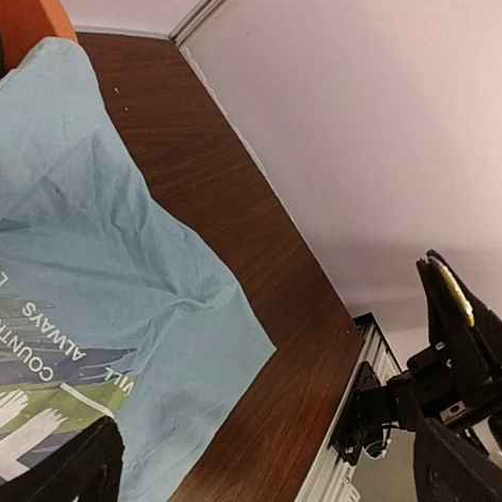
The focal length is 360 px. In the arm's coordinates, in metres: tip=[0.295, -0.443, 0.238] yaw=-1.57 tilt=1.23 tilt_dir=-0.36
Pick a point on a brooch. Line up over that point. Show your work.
Brooch: at (457, 294)
Going straight down, the gripper lands at: (61, 448)
Error right in the image ≈ 0.102 m
Error up in the image ≈ 0.077 m
Image right, in the arm's axes = (cos(yaw), sin(yaw)) = (cos(-1.57), sin(-1.57)) = (0.001, -1.000)
Image up, in the arm's axes = (-sin(yaw), cos(yaw)) = (1.000, 0.001)
Move = error right × image right + error up × image up = 0.102 × (0.001, -1.000) + 0.077 × (1.000, 0.001) = (0.077, -0.102) m
New position = tip + move = (0.295, -0.443) + (0.077, -0.102) = (0.372, -0.545) m
Length of the move = √(0.077² + (-0.102)²) = 0.128 m
Lined up to begin with (within 0.02 m)? 0.128 ≥ 0.02, so no
